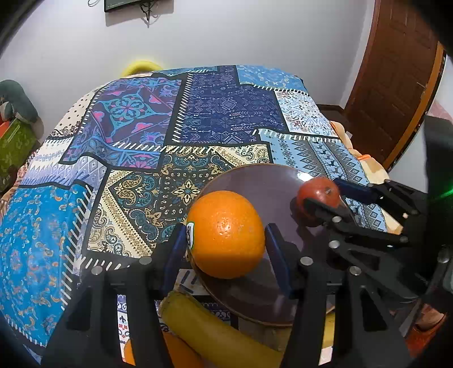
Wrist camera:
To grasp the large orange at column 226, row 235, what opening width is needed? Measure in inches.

1.9 in

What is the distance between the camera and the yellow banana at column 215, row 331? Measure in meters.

0.088 m

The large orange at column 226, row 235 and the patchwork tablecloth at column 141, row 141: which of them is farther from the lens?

the patchwork tablecloth

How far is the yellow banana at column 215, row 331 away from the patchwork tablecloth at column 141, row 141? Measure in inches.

10.3 in

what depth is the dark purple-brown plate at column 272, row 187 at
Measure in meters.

0.207 m

